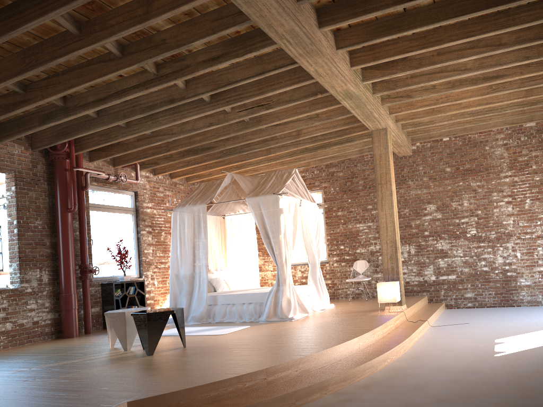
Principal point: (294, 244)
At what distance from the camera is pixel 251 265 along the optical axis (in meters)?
10.0

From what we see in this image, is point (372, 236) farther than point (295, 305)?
Yes

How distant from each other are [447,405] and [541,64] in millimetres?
5433

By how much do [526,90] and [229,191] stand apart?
565 cm

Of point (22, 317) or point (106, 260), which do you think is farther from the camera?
point (106, 260)

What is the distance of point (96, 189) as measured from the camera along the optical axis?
883cm

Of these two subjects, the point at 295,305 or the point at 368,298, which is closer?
the point at 295,305

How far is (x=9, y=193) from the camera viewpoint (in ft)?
24.0

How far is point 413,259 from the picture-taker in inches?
408

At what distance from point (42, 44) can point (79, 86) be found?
65 cm

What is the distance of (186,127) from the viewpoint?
7793 millimetres

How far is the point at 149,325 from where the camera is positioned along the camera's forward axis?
5.35 metres

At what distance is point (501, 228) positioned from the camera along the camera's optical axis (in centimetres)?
967

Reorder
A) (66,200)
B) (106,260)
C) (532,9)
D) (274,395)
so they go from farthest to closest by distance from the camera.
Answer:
(106,260) → (66,200) → (532,9) → (274,395)

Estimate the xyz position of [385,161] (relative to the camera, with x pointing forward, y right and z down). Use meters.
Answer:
(8.00, 1.55, -1.40)

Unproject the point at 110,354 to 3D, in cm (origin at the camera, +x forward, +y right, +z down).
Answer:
(566, -222, 134)

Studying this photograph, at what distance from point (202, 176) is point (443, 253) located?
5809 mm

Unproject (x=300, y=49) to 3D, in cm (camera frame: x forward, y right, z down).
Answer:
(484, 5, -201)

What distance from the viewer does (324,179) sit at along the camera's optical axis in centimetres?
1124

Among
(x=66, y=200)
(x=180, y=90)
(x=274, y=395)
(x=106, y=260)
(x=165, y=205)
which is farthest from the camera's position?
(x=165, y=205)

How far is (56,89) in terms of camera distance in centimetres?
572

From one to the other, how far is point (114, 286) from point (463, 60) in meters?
7.02

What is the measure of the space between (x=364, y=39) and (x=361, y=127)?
366cm
